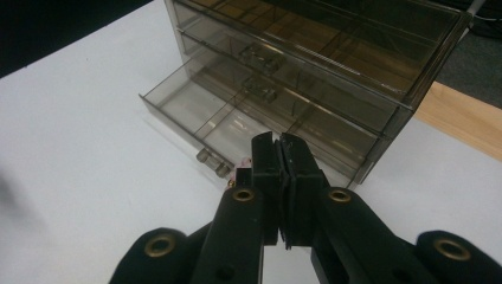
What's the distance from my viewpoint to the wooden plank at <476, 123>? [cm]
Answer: 29.2 centimeters
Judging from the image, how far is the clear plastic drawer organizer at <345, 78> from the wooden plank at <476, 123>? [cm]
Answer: 23.2 centimeters
